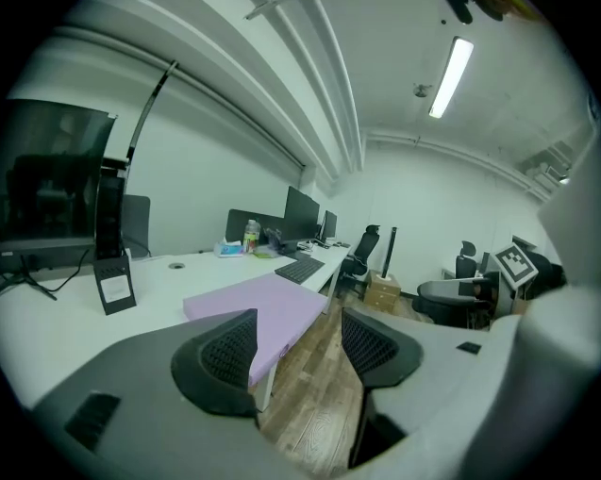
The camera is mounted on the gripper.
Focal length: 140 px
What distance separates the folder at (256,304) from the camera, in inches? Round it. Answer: Roughly 13 in.
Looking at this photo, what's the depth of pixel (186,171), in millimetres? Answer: Approximately 665 mm.
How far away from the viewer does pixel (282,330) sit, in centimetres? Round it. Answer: 26 cm, roughly.
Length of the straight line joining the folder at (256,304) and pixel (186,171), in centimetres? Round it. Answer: That's roughly 87 cm.
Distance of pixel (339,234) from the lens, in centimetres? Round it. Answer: Its depth is about 258 cm.
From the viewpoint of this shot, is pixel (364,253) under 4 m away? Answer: Yes
